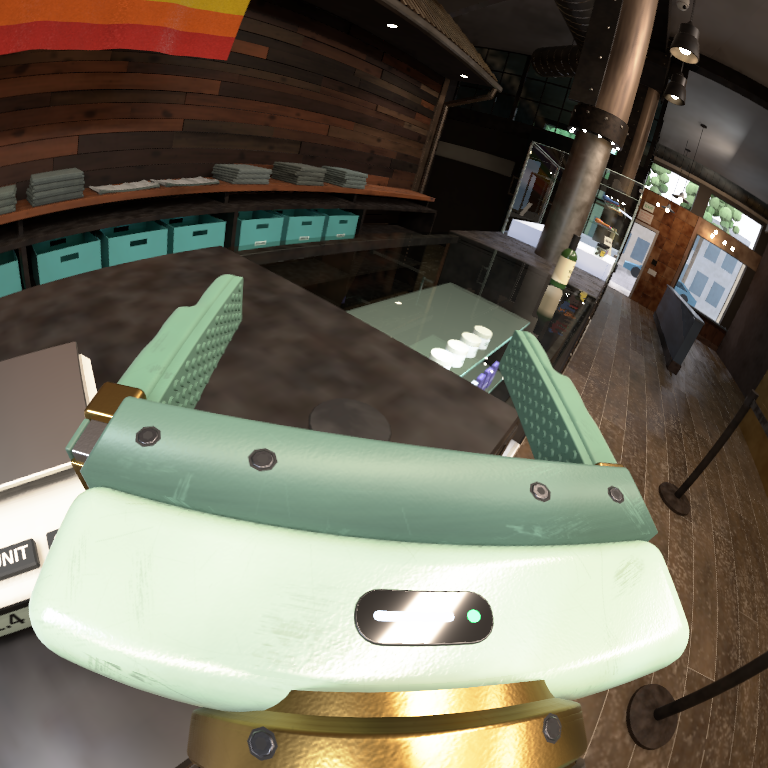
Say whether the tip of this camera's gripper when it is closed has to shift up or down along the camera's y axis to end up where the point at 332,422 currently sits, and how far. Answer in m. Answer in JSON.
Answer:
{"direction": "down", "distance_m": 0.051}

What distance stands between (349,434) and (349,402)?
34 mm

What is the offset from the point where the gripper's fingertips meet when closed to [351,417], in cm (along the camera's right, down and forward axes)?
(-2.1, 4.8, 11.4)

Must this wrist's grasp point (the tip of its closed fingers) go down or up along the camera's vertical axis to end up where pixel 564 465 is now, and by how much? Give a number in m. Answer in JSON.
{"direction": "down", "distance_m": 0.042}

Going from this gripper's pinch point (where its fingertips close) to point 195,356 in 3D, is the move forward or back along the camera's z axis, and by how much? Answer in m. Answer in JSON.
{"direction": "back", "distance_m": 0.050}

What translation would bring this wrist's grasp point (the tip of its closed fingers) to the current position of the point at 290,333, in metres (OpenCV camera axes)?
(-0.119, -0.040, 0.329)

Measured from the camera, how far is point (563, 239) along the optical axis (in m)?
1.543

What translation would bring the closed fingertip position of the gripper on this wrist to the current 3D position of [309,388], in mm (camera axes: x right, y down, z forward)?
(-76, 29, 245)

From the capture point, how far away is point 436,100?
304.1 cm

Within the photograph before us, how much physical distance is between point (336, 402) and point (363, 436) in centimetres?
3.7

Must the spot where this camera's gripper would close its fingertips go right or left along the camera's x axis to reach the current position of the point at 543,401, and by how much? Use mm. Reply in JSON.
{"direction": "right", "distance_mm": 56}

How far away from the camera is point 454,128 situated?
5.521 meters

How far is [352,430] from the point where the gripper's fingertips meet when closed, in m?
0.119

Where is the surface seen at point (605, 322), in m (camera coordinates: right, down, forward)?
(3.609, -1.002, 5.474)

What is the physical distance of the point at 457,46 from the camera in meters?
2.058

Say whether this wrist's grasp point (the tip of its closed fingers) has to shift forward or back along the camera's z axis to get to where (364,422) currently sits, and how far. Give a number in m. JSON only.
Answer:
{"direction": "forward", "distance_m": 0.113}

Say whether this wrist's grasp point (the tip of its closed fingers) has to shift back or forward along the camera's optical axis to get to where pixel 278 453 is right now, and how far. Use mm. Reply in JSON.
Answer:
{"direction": "back", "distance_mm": 90}

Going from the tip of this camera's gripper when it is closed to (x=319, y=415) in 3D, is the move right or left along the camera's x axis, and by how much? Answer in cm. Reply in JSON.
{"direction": "left", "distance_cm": 4.2}

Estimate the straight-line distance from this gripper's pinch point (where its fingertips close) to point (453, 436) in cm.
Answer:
26.1

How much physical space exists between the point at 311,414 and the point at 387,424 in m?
0.053
